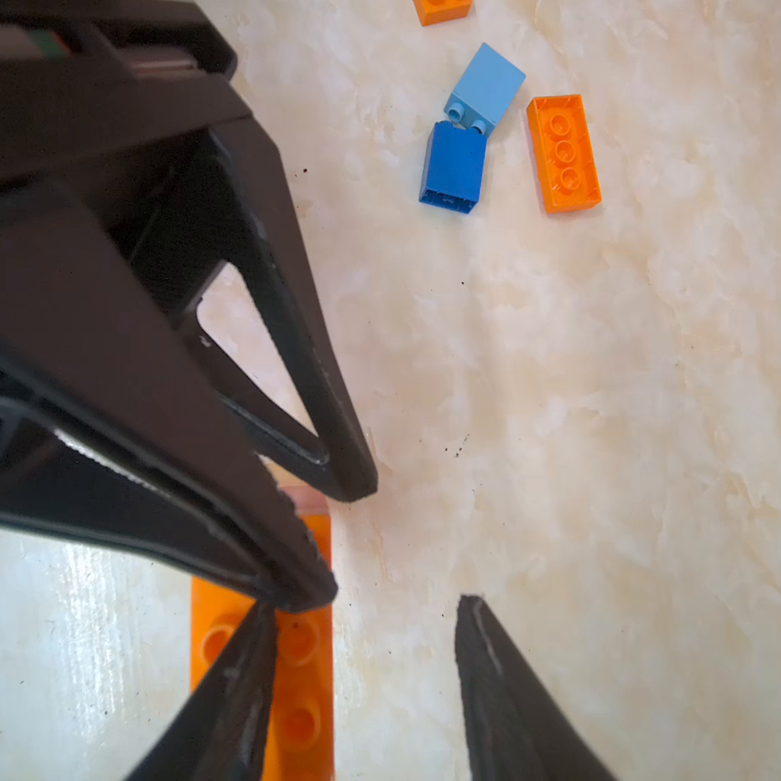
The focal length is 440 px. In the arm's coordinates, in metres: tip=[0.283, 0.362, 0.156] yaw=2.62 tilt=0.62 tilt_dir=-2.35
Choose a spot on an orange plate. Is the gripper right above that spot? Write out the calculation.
Orange plate: pixel (297, 750)
Going straight down, the gripper lands at: (318, 515)
Offset right in the image ~ -0.014 m
Offset up in the image ~ -0.025 m
Image right, in the arm's axes = (cos(yaw), sin(yaw)) = (cos(2.62), sin(2.62)) = (-0.867, 0.498)
Image up, in the arm's axes = (-sin(yaw), cos(yaw)) = (-0.498, -0.867)
Move = offset right * image right + offset up * image up = -0.014 * (-0.867, 0.498) + (-0.025) * (-0.498, -0.867) = (0.025, 0.015) m
Goal = tip + move = (0.283, 0.362) + (0.025, 0.015) = (0.308, 0.377) m
Distance to move = sqrt(0.025**2 + 0.015**2) = 0.029 m
Lined up (within 0.02 m)? 0.029 >= 0.02, so no
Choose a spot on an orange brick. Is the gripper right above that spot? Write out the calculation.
Orange brick: pixel (557, 115)
Going straight down, the gripper lands at: (318, 515)
Offset right in the image ~ 0.137 m
Offset up in the image ~ 0.219 m
Image right, in the arm's axes = (cos(yaw), sin(yaw)) = (cos(2.62), sin(2.62)) = (-0.867, 0.498)
Image up, in the arm's axes = (-sin(yaw), cos(yaw)) = (-0.498, -0.867)
Move = offset right * image right + offset up * image up = 0.137 * (-0.867, 0.498) + 0.219 * (-0.498, -0.867) = (-0.228, -0.122) m
Goal = tip + move = (0.283, 0.362) + (-0.228, -0.122) = (0.055, 0.240) m
Distance to move = sqrt((-0.228)**2 + (-0.122)**2) = 0.259 m
Lined up (within 0.02 m)? 0.259 >= 0.02, so no
